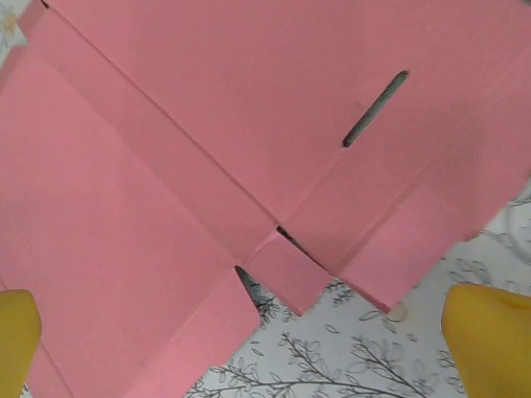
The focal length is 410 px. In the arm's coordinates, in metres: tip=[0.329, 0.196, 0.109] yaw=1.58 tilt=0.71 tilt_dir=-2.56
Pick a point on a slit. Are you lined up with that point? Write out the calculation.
Slit: pixel (374, 109)
Where the gripper would land, going straight down: (331, 257)
Offset right in the image: about 0.023 m
Offset up in the image: about 0.064 m
Image right, in the arm's axes = (cos(yaw), sin(yaw)) = (cos(1.58), sin(1.58)) = (-0.009, 1.000)
Image up, in the arm's axes = (-sin(yaw), cos(yaw)) = (-1.000, -0.009)
Move = offset right * image right + offset up * image up = 0.023 * (-0.009, 1.000) + 0.064 * (-1.000, -0.009) = (-0.064, 0.022) m
Target = tip + move = (0.329, 0.196) + (-0.064, 0.022) = (0.265, 0.218) m
Distance to move = sqrt((-0.064)^2 + 0.022^2) = 0.068 m
Lined up (within 0.02 m)? 0.068 >= 0.02, so no
